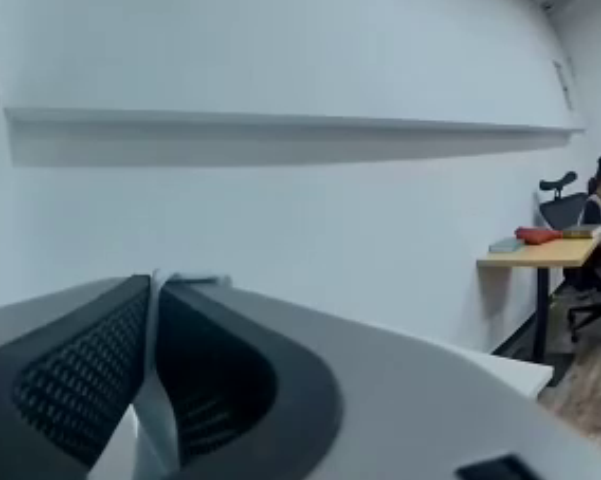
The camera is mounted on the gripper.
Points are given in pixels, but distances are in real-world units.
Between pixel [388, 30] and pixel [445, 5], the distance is 80 cm.
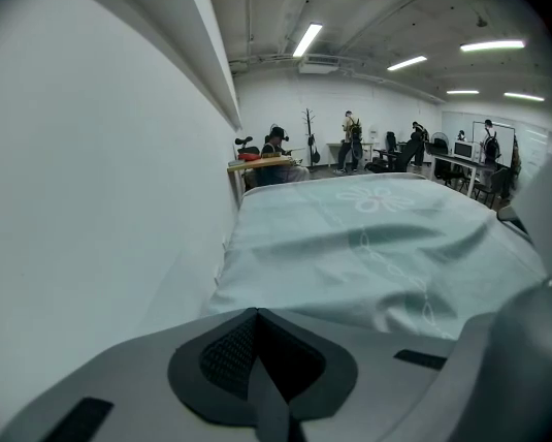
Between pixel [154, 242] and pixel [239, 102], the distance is 491 cm.
